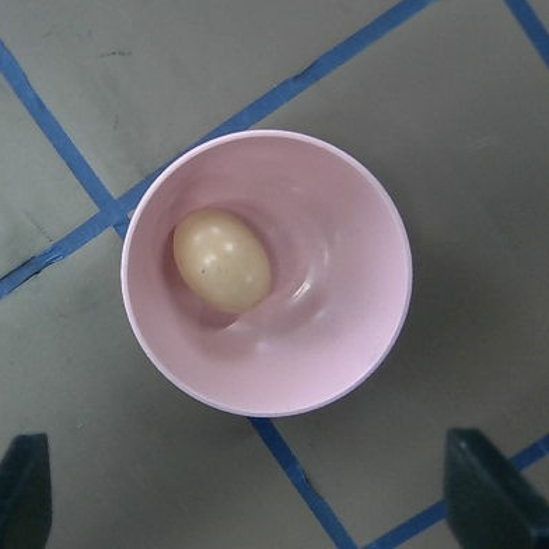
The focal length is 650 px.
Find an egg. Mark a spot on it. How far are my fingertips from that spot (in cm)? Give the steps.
Where the fingertips would meet: pixel (241, 447), depth ≈ 16.0 cm
Egg: pixel (223, 262), depth ≈ 32.8 cm
Ahead = object depth − fingertip depth = 32.8 − 16.0 = 16.8 cm
Right of the fingertips ≈ 0.3 cm
Down from the fingertips ≈ -3.3 cm
Straight-line distance = √(ahead² + right² + down²) = √(16.8² + 0.3² + (-3.3)²) = 17.1 cm
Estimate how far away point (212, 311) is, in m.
0.351
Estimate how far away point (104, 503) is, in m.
0.372
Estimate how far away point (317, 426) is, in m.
0.363
